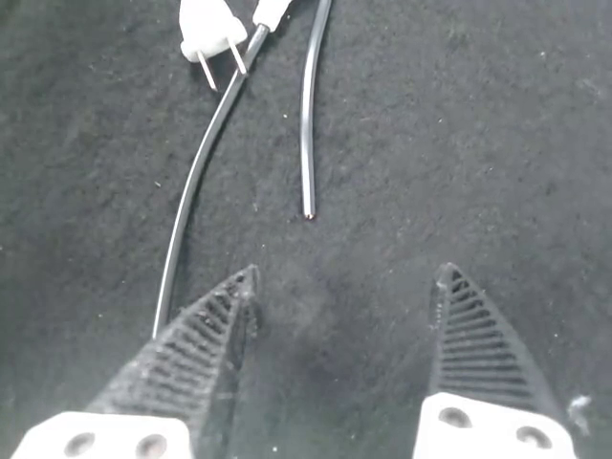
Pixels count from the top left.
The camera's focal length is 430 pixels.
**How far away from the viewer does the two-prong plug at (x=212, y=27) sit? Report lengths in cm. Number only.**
15.6

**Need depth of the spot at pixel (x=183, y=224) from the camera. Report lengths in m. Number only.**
0.157

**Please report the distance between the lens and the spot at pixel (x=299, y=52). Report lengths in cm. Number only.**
17.4

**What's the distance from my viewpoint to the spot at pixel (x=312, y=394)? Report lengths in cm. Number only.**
15.2

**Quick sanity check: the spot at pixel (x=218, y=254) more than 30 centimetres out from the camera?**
no

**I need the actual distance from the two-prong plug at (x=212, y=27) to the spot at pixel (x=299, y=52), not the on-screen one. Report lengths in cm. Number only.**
3.6

